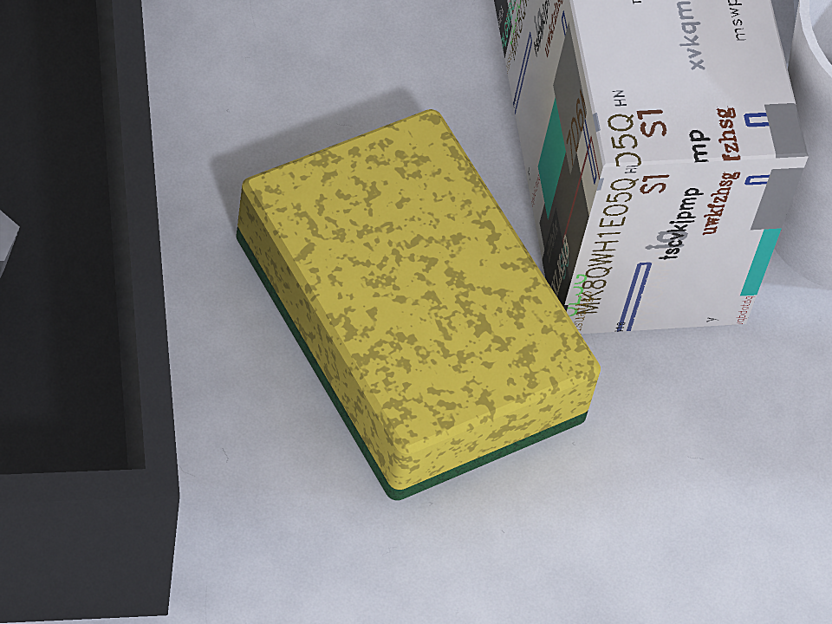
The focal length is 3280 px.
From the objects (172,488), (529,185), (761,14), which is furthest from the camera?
(529,185)

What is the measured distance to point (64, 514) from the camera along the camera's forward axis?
923 millimetres

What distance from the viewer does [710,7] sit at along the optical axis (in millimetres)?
1006

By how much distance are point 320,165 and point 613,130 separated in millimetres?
108

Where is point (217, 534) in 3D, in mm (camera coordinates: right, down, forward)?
(-61, 68, 1001)

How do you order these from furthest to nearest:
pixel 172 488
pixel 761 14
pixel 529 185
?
pixel 529 185, pixel 761 14, pixel 172 488

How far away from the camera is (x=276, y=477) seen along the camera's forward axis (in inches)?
39.91

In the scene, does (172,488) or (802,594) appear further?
(802,594)

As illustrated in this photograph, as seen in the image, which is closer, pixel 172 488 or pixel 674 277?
pixel 172 488

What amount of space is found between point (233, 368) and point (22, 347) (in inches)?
2.62

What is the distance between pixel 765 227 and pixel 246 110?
184mm

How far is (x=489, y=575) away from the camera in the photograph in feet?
3.293

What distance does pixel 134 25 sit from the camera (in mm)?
1006

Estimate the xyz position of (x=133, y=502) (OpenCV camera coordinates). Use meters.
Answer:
(-0.079, 0.054, 0.922)

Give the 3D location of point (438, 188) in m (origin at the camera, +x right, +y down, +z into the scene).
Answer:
(0.007, -0.039, 1.038)

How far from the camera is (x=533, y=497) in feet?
3.346

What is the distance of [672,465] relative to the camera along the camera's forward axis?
3.384 feet

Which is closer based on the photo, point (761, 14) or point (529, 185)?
point (761, 14)

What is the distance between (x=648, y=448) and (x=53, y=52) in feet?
0.783

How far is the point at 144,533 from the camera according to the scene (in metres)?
0.938

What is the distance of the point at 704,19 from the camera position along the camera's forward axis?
39.49 inches

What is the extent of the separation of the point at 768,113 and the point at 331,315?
0.147m

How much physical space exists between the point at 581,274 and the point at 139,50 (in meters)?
0.154
